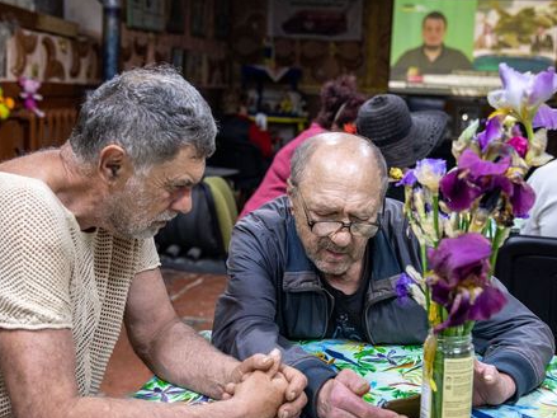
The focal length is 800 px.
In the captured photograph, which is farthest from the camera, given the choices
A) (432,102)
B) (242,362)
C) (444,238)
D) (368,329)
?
(432,102)

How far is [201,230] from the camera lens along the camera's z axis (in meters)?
5.75

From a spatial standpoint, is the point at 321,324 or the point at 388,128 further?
the point at 388,128

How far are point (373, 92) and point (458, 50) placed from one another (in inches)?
51.4

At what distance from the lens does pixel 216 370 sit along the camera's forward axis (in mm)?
1658

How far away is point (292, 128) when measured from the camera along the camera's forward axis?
10.6 metres

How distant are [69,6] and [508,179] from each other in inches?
276

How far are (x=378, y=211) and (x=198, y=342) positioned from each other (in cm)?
51

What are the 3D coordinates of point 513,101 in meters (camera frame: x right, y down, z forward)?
(0.36, -0.17, 1.22)

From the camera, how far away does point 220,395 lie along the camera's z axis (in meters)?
1.60

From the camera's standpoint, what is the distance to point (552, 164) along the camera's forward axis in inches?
135

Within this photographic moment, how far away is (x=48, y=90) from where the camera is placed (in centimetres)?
667

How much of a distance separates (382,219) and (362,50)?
9.19 m

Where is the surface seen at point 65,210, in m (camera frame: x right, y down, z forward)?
(-0.41, 0.00, 1.56)

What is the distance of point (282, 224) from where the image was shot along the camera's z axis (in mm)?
1964

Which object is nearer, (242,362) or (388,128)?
(242,362)

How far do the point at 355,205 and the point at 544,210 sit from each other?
6.07 ft

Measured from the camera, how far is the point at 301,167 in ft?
6.21

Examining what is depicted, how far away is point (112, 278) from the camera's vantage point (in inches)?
70.5

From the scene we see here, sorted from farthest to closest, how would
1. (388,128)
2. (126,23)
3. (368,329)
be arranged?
(126,23), (388,128), (368,329)

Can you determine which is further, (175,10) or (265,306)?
(175,10)

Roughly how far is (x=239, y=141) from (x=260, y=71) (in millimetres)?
2506

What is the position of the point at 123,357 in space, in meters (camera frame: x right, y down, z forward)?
(-0.81, 0.77, 4.21)
